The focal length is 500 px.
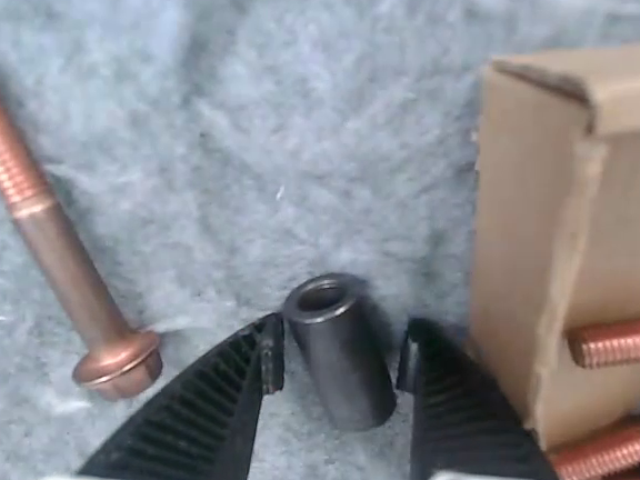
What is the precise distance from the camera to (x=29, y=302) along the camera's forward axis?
5.02 inches

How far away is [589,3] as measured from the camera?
10.6cm

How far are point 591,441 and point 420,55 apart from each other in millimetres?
117

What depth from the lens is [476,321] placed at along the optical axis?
13.3 centimetres

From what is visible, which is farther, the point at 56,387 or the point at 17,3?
the point at 56,387

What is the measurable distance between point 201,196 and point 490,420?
79 mm

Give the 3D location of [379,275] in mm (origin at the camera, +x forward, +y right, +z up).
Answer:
(130, 15, -9)

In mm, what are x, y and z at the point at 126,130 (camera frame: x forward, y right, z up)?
(113, -43, 24)

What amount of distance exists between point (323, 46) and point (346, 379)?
3.03 inches

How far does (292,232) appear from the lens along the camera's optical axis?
12.5cm

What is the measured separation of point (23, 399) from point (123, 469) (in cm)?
8.2

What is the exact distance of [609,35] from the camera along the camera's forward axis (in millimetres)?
109

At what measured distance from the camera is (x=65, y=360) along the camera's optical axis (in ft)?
0.445

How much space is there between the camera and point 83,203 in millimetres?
119

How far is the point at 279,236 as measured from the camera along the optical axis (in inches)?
4.93

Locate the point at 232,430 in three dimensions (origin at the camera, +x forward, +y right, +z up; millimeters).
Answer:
(92, -16, -35)

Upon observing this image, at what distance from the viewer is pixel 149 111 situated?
0.365ft

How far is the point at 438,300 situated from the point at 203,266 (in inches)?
2.46

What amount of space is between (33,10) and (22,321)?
0.076 meters
